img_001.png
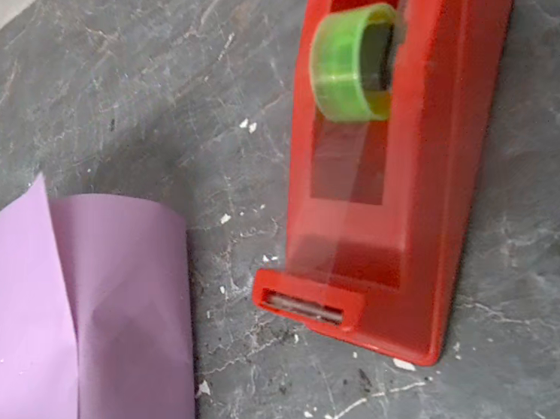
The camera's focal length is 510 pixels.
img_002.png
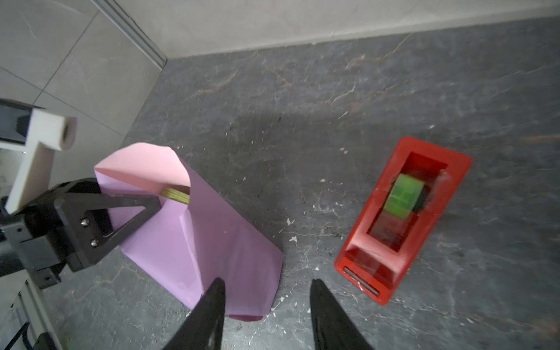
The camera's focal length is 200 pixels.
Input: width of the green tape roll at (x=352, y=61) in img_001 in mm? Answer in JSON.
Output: {"estimate_mm": 28}
